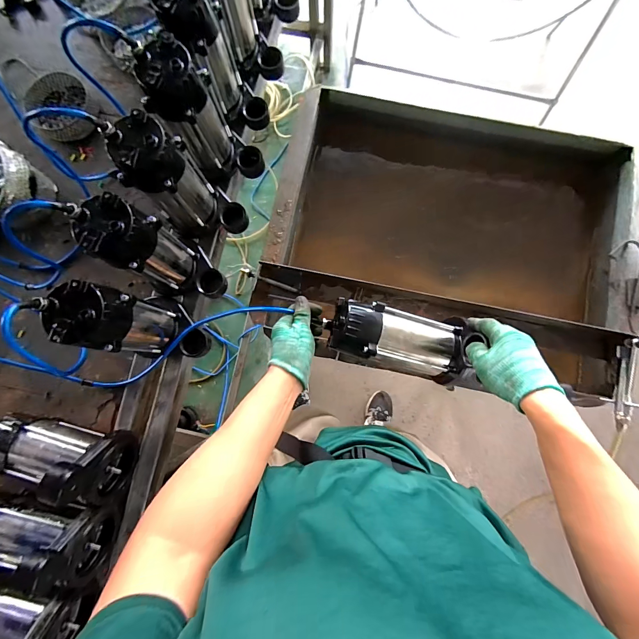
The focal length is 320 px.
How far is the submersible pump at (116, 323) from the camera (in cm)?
53.8
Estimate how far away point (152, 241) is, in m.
0.499
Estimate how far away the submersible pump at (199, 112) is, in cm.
57.8
